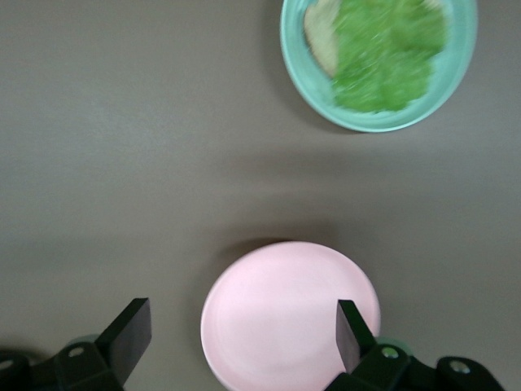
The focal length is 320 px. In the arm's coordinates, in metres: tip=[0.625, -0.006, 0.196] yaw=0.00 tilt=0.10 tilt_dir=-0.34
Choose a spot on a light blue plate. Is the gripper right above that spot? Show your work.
Light blue plate: at (310, 79)
Spot straight below the gripper: (237, 233)
Offset right in the image ~ 0.081 m
Offset up in the image ~ 0.163 m
Image right, in the arm's axes = (cos(yaw), sin(yaw)) = (cos(0.00), sin(0.00)) = (1.000, 0.000)
Image up, in the arm's axes = (-sin(yaw), cos(yaw)) = (0.000, 1.000)
Move = offset right * image right + offset up * image up = 0.081 * (1.000, 0.000) + 0.163 * (0.000, 1.000) = (0.081, 0.163) m
Target = tip + move = (0.625, -0.006) + (0.081, 0.163) = (0.706, 0.157) m
Length of the move = sqrt(0.081**2 + 0.163**2) = 0.182 m
Lined up (within 0.02 m)? 0.182 >= 0.02, so no
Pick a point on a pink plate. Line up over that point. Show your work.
Pink plate: at (269, 321)
Spot straight below the gripper: (237, 233)
Offset right in the image ~ 0.033 m
Offset up in the image ~ -0.106 m
Image right, in the arm's axes = (cos(yaw), sin(yaw)) = (cos(0.00), sin(0.00)) = (1.000, 0.000)
Image up, in the arm's axes = (-sin(yaw), cos(yaw)) = (0.000, 1.000)
Move = offset right * image right + offset up * image up = 0.033 * (1.000, 0.000) + (-0.106) * (0.000, 1.000) = (0.033, -0.106) m
Target = tip + move = (0.625, -0.006) + (0.033, -0.106) = (0.658, -0.112) m
Length of the move = sqrt(0.033**2 + (-0.106)**2) = 0.111 m
Lined up before the move (within 0.02 m)? 0.111 >= 0.02, so no
